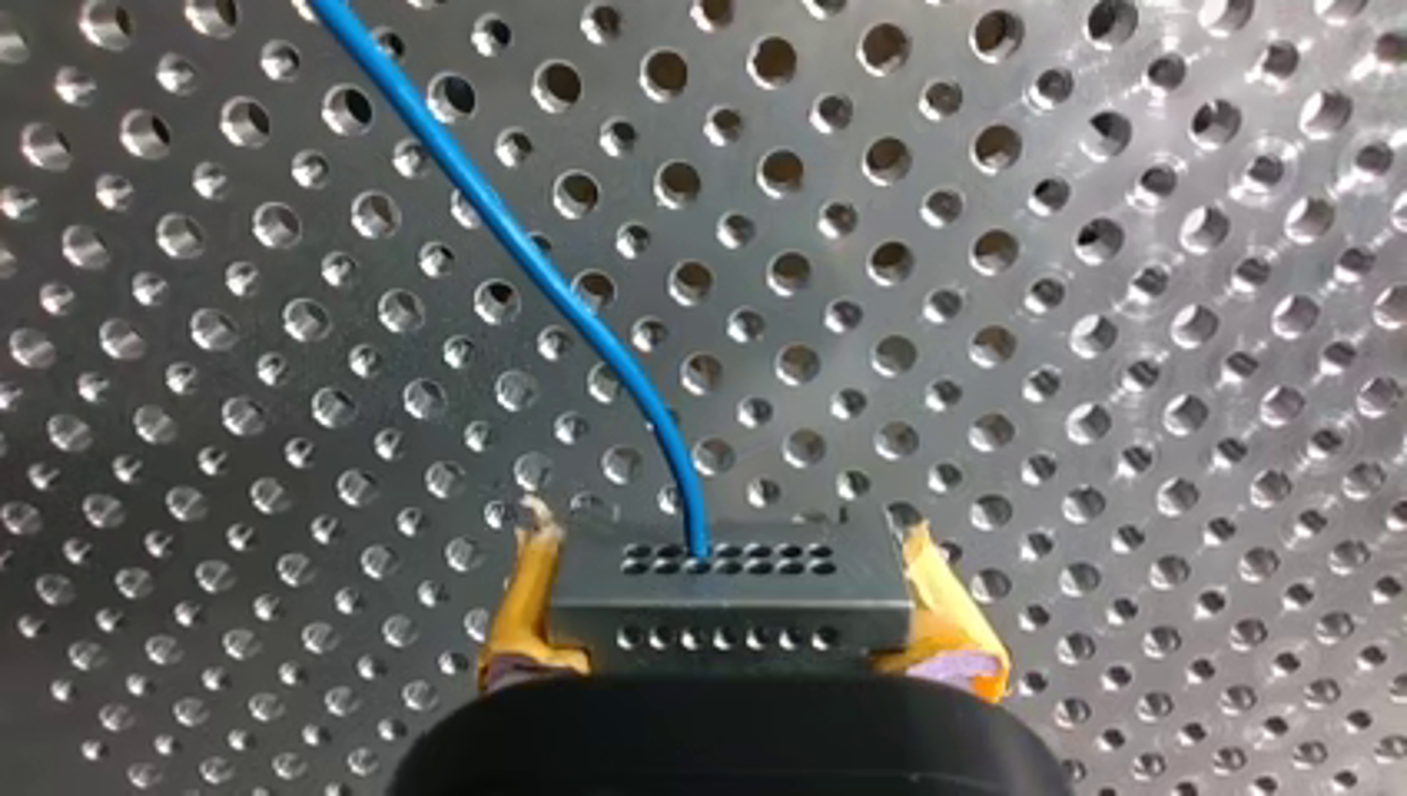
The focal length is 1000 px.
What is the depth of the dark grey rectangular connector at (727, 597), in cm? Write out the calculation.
Actual size: about 4.1 cm
Edge pixels: (552, 597), (907, 597)
Size in the image = 907 - 552 = 355 px
Distance = focal length * actual size / size in the image = 1000 * 4.1 / 355 = 11.5 cm
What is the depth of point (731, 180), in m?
0.193
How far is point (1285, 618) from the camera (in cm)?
23.5
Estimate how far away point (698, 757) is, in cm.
7.5
